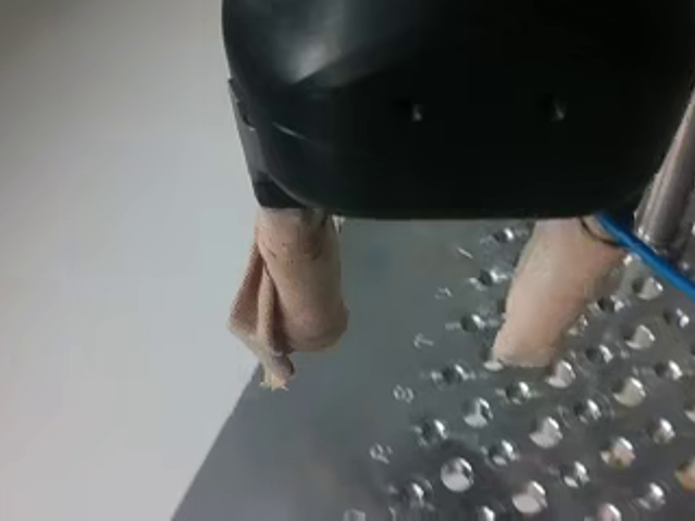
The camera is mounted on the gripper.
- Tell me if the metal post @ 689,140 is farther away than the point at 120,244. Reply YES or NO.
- NO
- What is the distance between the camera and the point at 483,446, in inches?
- 7.3 in
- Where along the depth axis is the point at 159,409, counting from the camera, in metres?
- 0.213 m
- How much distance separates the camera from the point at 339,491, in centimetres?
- 18.5 cm
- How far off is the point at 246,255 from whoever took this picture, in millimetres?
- 251 mm
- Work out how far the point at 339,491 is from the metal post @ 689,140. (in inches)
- 5.5 in
